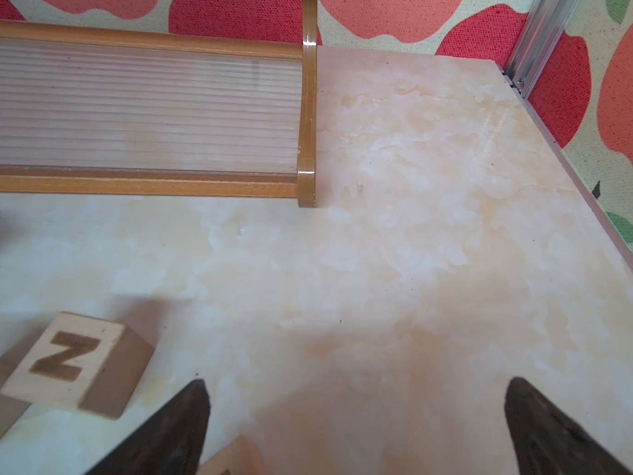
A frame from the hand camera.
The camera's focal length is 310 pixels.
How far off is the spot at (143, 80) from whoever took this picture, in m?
about 0.295 m
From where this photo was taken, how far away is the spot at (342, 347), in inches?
about 6.4 in
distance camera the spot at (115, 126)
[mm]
about 258 mm
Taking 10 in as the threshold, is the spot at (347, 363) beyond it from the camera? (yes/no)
no
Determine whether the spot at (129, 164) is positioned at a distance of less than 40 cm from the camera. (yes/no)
yes
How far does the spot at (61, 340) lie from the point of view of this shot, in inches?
about 5.4 in
